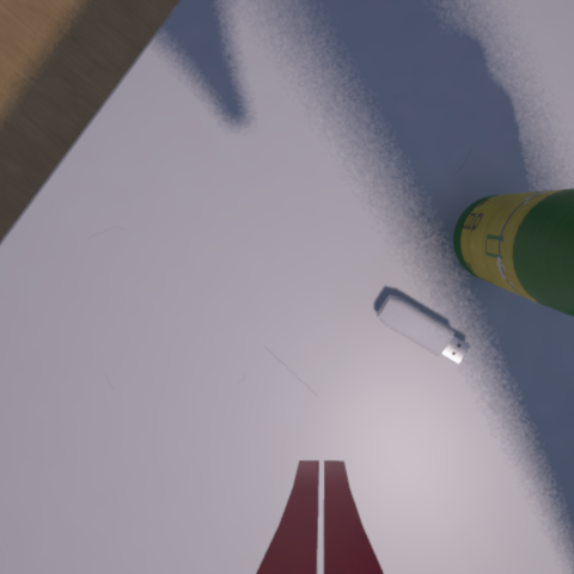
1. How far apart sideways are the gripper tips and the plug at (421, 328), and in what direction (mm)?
right by 53 mm
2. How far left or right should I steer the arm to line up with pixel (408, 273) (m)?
right by 0.046 m
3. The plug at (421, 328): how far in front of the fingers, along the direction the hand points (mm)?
153 mm
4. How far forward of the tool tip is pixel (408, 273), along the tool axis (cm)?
16.3 cm
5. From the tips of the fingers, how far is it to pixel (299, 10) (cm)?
22.7 cm
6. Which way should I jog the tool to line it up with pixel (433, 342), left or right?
right
